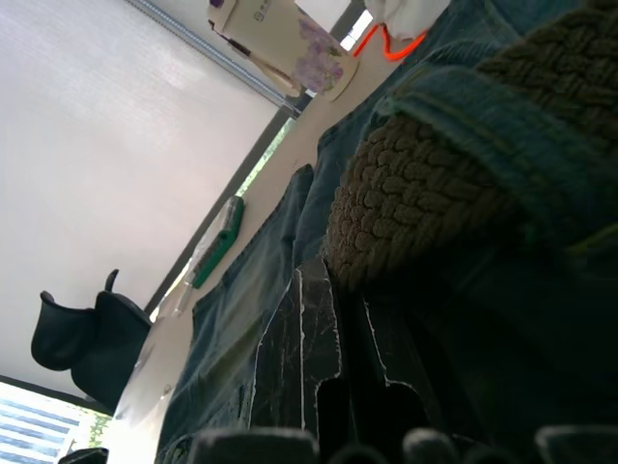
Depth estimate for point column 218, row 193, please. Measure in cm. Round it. roughly 96 cm
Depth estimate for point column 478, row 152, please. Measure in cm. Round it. roughly 6 cm
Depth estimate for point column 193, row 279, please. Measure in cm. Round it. roughly 68 cm
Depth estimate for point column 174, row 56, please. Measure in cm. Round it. roughly 80 cm
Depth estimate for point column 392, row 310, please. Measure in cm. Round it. roughly 7 cm
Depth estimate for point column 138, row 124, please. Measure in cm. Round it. roughly 88 cm
